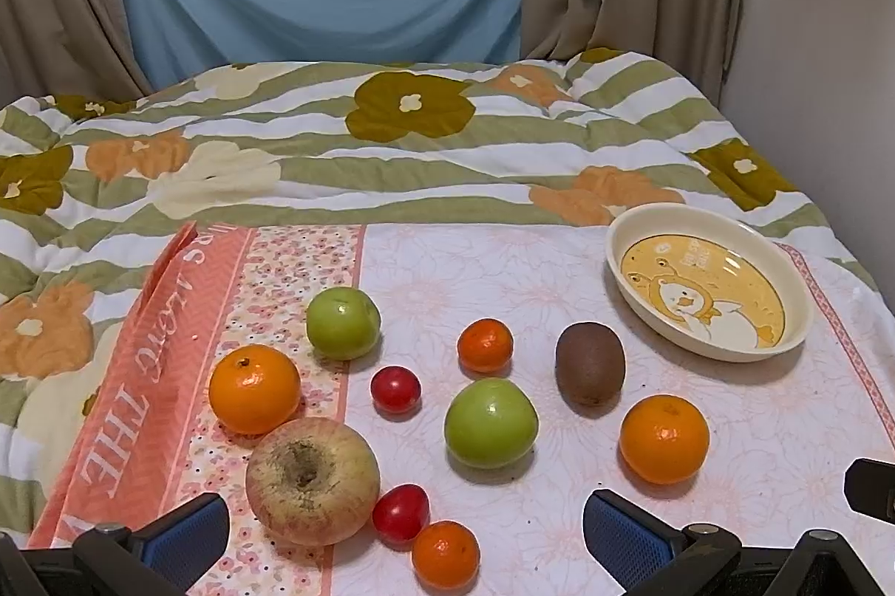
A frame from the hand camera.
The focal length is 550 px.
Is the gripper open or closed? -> Open
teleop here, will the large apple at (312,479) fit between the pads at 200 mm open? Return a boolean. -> True
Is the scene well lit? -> Yes, fairly bright and even
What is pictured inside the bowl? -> A white cartoon character on yellow
